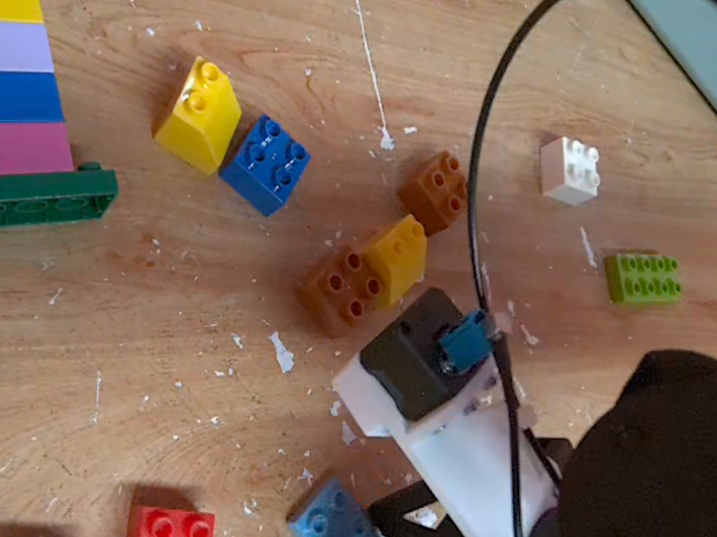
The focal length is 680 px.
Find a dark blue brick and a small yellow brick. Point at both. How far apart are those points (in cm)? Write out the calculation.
Dark blue brick: pixel (264, 171), depth ≈ 32.6 cm
Small yellow brick: pixel (196, 133), depth ≈ 30.8 cm
Offset across the image ≈ 3.2 cm
Depth offset = 32.6 − 30.8 = 1.8 cm
Straight-line distance = √(offset across the image² + depth offset²) = √(3.2² + 1.8²) = 3.7 cm
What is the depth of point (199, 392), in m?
0.313
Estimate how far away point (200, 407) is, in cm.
31.2
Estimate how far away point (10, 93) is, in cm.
26.4
